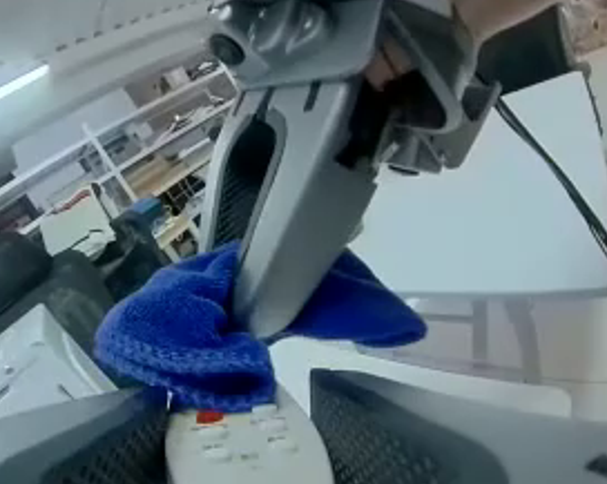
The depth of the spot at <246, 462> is 0.08m.
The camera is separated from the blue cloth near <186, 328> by 0.10m.
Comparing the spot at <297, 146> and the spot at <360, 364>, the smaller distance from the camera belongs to the spot at <297, 146>.
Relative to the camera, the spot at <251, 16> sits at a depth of 0.11m.
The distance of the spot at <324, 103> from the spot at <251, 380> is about 0.09m.
